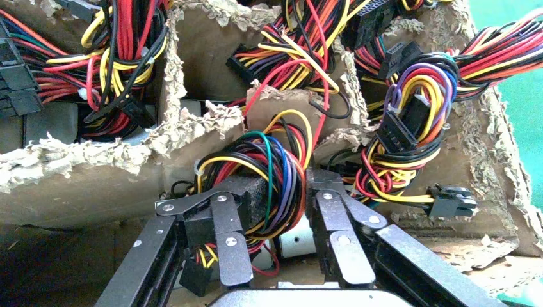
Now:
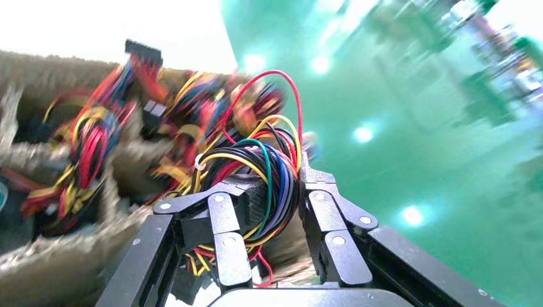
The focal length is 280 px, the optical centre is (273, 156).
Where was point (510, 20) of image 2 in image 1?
out of view
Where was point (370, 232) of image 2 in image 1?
on the gripper
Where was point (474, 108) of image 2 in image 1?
out of view
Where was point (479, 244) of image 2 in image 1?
out of view
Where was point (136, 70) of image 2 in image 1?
out of view
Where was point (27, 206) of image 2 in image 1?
[51, 84]
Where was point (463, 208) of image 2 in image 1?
out of view
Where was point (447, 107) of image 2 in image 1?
out of view
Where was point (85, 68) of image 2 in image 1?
out of view
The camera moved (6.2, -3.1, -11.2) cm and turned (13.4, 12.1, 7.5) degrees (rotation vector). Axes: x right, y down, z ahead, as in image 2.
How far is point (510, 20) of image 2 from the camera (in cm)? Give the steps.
In image 1: out of view, so can't triangulate
Depth ≈ 358.8 cm
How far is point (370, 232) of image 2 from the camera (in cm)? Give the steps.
In image 1: it moves with the camera, so can't triangulate
Depth ≈ 9.4 cm
